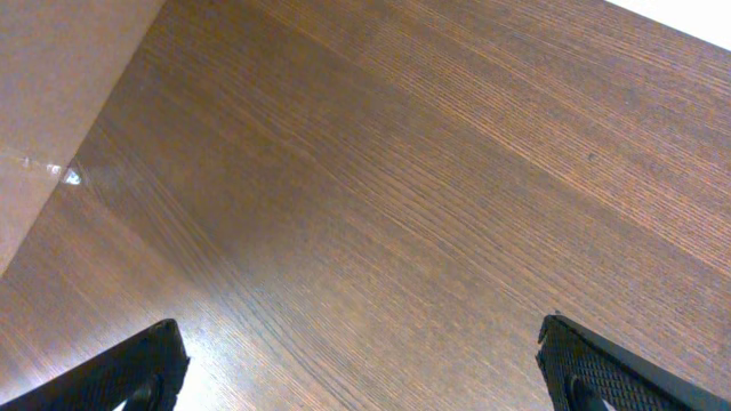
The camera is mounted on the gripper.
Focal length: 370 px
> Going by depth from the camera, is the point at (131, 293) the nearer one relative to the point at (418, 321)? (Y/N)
N
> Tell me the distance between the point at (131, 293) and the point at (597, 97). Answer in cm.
50.0cm
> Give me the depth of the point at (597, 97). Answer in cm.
31.0cm
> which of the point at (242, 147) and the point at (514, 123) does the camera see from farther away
the point at (242, 147)
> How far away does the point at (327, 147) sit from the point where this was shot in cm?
36.6cm
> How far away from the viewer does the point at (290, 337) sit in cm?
35.3cm
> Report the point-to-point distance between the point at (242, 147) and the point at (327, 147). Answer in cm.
9.5cm
